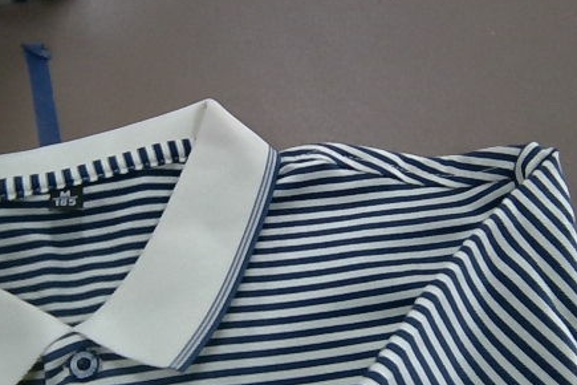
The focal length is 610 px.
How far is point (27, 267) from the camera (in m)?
0.257
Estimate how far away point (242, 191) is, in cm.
26.4
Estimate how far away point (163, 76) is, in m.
0.307
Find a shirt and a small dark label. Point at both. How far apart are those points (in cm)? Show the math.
Shirt: at (163, 333), depth ~ 23.6 cm
Small dark label: at (66, 198), depth ~ 26.2 cm
Gap across the image ~ 7.0 cm
Depth gap = 26.2 - 23.6 = 2.6 cm
Straight-line distance = sqrt(gap across the image**2 + depth gap**2) = sqrt(7.0**2 + 2.6**2) = 7.5 cm
